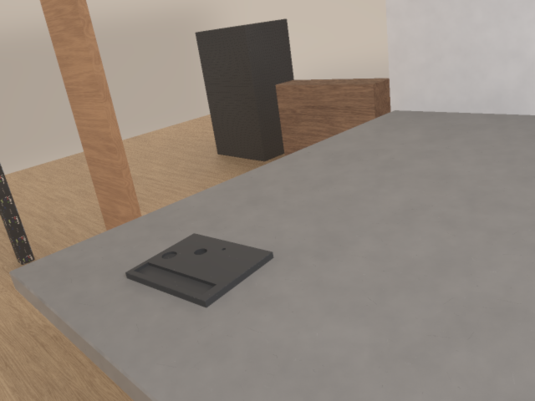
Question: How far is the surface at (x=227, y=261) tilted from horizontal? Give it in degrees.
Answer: approximately 0°

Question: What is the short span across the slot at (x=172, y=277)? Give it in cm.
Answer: approximately 2.3 cm

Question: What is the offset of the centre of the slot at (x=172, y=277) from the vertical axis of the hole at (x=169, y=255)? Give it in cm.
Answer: approximately 6.0 cm

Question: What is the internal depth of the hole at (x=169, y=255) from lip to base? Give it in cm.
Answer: approximately 0.3 cm

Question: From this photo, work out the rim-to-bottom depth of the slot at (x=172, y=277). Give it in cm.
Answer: approximately 0.4 cm

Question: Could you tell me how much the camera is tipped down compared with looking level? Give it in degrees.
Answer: approximately 21°

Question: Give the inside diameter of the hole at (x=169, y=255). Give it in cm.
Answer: approximately 2.0 cm

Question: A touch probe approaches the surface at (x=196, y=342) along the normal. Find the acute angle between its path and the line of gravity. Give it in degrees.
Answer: approximately 0°

